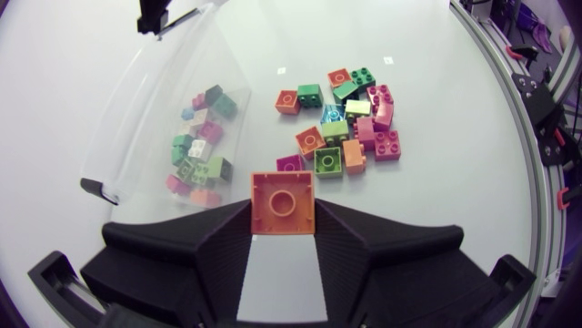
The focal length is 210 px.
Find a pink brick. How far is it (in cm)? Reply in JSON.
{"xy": [365, 122], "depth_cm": 23.1}
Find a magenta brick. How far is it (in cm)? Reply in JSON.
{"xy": [289, 163], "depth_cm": 25.4}
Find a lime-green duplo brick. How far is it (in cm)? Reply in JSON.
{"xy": [334, 128], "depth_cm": 24.2}
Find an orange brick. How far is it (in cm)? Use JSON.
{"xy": [282, 189], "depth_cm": 10.4}
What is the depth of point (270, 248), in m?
0.237
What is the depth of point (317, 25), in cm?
40.0
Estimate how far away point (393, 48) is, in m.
0.300
